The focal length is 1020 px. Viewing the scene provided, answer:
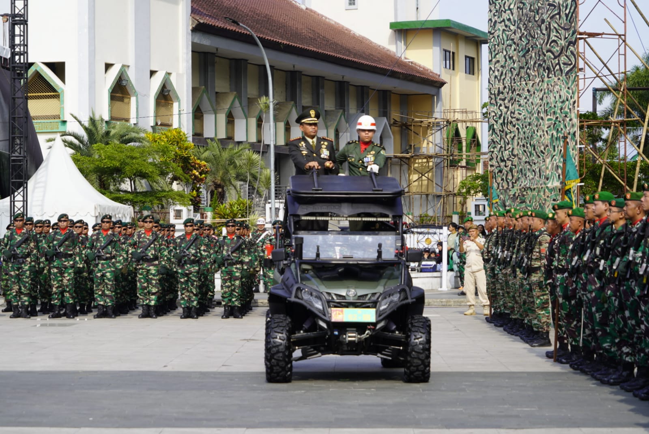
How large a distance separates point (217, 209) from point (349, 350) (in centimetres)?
3093

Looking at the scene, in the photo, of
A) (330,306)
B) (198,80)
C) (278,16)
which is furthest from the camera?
(278,16)

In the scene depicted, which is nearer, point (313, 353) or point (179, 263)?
point (313, 353)

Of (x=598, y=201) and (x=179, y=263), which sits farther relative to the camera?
(x=179, y=263)

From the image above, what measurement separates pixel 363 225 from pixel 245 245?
9143 mm

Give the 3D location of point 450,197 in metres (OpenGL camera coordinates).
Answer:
(8.39, 1.27, -67.44)

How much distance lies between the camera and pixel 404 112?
7031 cm

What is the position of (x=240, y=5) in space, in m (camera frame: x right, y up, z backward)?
(-4.59, 11.58, -55.66)

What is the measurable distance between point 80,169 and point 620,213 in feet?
80.8

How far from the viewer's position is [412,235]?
30641mm

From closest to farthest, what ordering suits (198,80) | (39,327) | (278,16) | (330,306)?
(330,306) < (39,327) < (198,80) < (278,16)

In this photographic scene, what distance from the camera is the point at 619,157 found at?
39750 millimetres

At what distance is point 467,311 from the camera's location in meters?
21.9

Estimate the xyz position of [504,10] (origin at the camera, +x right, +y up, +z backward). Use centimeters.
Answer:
(434, 496, -2442)

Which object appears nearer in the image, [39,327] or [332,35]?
[39,327]

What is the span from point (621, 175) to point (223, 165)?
23.0 m

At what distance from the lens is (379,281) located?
1125 centimetres

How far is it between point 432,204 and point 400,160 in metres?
3.77

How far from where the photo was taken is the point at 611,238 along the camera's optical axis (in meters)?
10.9

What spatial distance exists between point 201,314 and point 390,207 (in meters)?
10.4

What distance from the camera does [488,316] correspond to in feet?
65.7

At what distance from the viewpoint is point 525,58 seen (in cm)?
2364

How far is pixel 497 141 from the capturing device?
2508 cm
